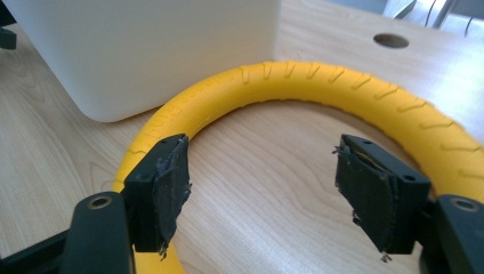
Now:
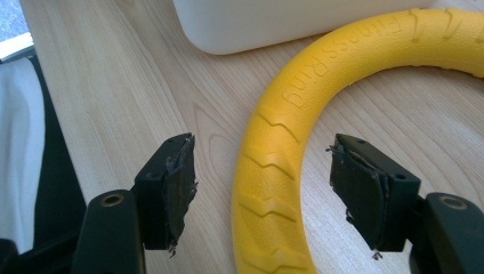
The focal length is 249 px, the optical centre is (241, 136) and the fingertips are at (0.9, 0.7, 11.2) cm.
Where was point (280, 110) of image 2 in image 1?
[142, 142]
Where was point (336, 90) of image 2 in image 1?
[195, 125]
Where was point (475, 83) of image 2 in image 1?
[306, 106]
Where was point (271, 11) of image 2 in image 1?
[139, 82]
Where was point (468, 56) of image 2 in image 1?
[288, 88]
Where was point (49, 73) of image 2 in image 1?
out of view
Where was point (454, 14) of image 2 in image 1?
[266, 64]
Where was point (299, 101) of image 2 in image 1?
[158, 133]
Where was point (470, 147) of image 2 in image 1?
[313, 150]
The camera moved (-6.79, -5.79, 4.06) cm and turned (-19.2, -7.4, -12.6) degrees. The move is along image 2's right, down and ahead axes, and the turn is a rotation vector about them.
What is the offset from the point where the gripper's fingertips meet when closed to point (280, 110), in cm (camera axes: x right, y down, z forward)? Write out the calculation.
Same point in image 1: (142, 142)
Lens distortion: small
Corrected for the turn = (142, 142) rotated by (19.2, 7.4, 12.6) degrees = (183, 39)
Parallax in x = 183 - 280 = -97 px
Pixels from centre = 183 - 241 = -58 px
Depth = (focal length * move right - pixels from centre * move ahead) / parallax = (249 * (-6.79) - (-58) * 4.06) / (-97) = (-1690.71 - (-235.48)) / (-97) = -1455.23 / (-97) = 15.0 cm
Right of the camera = (x - centre x) * depth / focal length = (280 - 241) * 15.0 / 249 = 2.3 cm
Down from the camera = (y - centre y) * depth / focal length = (110 - 136) * 15.0 / 249 = -1.6 cm
From the fingertips = (right, down, depth) - fingertips = (2.3, -1.6, 15.0) - (0.9, 0.7, 11.2) = (1.4, -2.3, 3.8) cm
Would the fingertips close on that exact spot? no
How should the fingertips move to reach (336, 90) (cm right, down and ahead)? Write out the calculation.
Same point in image 1: (195, 125)
Lens distortion: small
Corrected for the turn = (195, 125) rotated by (19.2, 7.4, 12.6) degrees = (239, 31)
Parallax in x = 239 - 336 = -97 px
Pixels from centre = 239 - 241 = -2 px
Depth = (focal length * move right - pixels from centre * move ahead) / parallax = (249 * (-6.79) - (-2) * 4.06) / (-97) = (-1690.71 - (-8.12)) / (-97) = -1682.59 / (-97) = 17.3 cm
Right of the camera = (x - centre x) * depth / focal length = (336 - 241) * 17.3 / 249 = 6.6 cm
Down from the camera = (y - centre y) * depth / focal length = (90 - 136) * 17.3 / 249 = -3.2 cm
From the fingertips = (right, down, depth) - fingertips = (6.6, -3.2, 17.3) - (0.9, 0.7, 11.2) = (5.7, -3.9, 6.1) cm
Would the fingertips close on that exact spot? no
